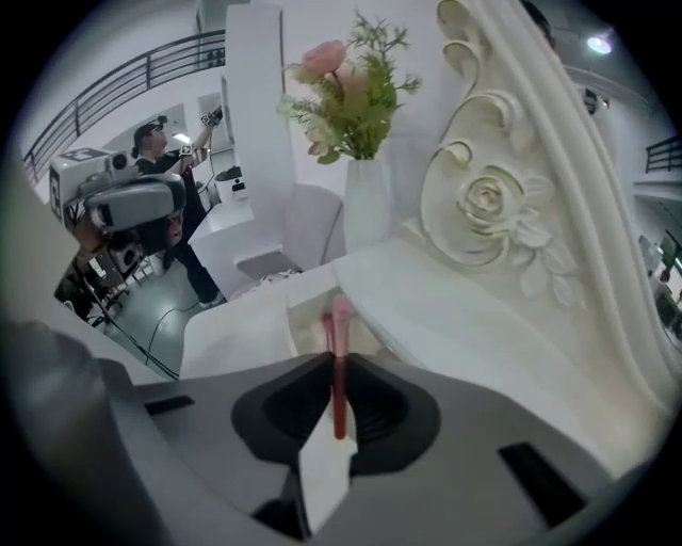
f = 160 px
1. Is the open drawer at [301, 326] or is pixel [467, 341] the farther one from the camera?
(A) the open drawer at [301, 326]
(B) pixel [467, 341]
A
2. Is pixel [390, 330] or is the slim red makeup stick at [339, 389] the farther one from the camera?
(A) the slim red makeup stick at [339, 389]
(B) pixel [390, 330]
B
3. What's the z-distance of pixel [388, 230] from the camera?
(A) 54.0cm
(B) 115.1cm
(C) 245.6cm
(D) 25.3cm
D
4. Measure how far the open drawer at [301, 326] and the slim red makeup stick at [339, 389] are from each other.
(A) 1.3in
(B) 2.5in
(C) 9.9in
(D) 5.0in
D
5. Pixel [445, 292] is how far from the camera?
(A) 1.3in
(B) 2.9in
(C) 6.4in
C
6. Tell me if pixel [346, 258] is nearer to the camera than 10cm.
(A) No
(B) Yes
A
